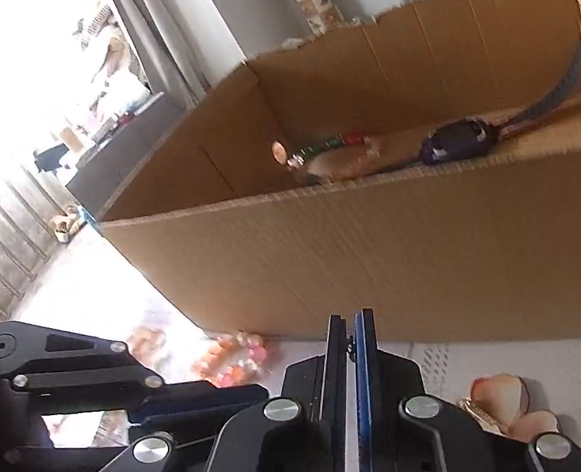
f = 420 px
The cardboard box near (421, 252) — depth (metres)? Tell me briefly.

Along the camera's viewing axis, the cardboard box near (421, 252) is 0.15 meters out.

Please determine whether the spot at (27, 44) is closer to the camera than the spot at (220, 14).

No

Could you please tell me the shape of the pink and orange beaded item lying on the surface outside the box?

It is shaped like a small ring.

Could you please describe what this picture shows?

A black robotic gripper is in front of a cardboard box holding a beaded bracelet and a dark strap-like item, with more beaded loops and a few small objects lying on the pale surface outside it.

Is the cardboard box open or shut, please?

Open at the top.

